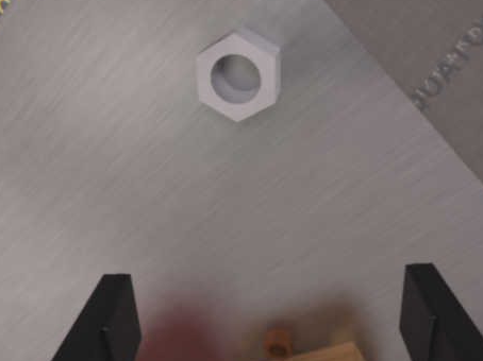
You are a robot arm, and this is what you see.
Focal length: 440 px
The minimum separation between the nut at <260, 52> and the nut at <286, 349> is 0.136 m.
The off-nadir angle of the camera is 32°.
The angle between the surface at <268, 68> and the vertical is 89°.
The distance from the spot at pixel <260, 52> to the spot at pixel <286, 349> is 0.178 m.
